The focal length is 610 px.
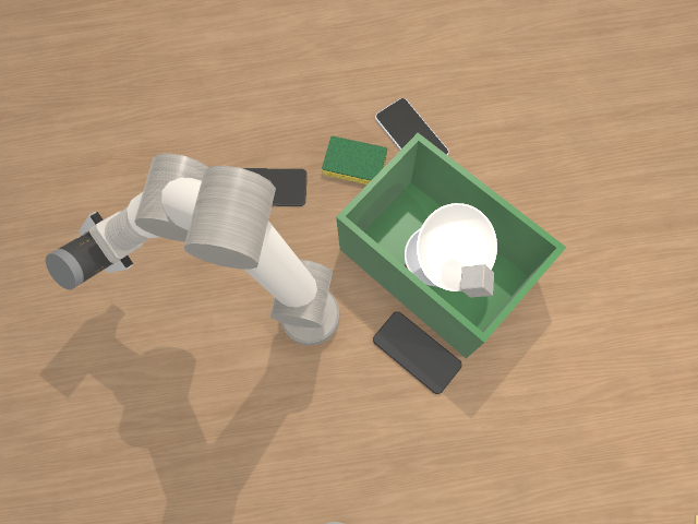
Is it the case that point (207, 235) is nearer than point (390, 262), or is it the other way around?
point (207, 235)

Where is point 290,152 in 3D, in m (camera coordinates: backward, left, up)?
(-1.204, 0.115, 0.216)

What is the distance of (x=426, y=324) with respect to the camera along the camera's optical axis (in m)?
1.098

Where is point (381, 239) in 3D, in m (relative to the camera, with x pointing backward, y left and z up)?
(-1.144, -0.060, 0.042)

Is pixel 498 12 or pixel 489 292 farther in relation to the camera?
pixel 498 12

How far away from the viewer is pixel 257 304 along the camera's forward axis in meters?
1.116

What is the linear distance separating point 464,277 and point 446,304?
0.057m

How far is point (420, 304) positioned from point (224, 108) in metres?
0.574

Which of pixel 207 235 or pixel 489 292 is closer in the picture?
pixel 207 235

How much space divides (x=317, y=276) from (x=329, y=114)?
44.4cm

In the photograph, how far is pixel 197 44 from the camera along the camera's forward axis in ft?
4.207

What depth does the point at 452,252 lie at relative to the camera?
1.011 meters

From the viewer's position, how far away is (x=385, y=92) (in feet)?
4.061

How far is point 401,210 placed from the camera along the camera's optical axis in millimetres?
1160

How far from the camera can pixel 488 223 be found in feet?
3.272

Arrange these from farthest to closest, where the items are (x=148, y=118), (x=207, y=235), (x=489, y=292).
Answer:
(x=148, y=118) > (x=489, y=292) > (x=207, y=235)

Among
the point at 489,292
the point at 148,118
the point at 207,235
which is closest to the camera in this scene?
the point at 207,235

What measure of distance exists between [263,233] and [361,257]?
0.432 metres

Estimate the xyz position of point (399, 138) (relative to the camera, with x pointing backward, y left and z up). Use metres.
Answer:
(-1.198, -0.099, 0.241)

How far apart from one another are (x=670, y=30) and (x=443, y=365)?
0.834m

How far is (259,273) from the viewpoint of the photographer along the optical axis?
0.741m

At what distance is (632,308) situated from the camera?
1099mm

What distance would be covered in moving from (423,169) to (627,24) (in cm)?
57.1
